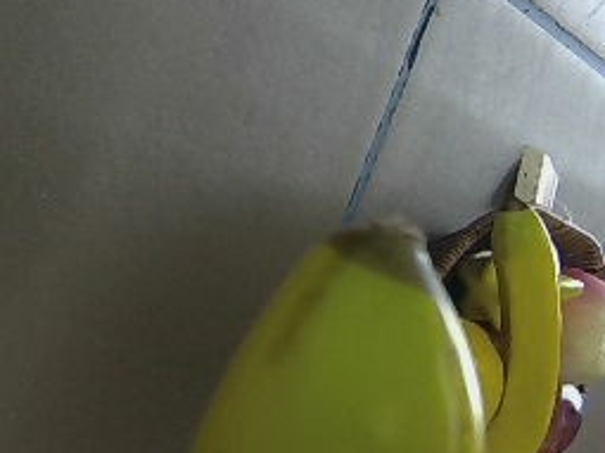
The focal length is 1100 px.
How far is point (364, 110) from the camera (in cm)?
60.5
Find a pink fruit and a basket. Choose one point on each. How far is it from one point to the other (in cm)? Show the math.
Pink fruit: at (596, 326), depth ≈ 71.7 cm
Basket: at (575, 247), depth ≈ 76.6 cm
Offset across the image ≈ 4.3 cm
Depth offset = 76.6 - 71.7 = 4.9 cm
Distance = √(offset across the image² + depth offset²) = √(4.3² + 4.9²) = 6.5 cm
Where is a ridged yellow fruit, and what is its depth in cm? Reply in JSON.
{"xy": [523, 250], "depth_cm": 62.3}
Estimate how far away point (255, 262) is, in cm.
56.9
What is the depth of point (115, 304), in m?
0.500
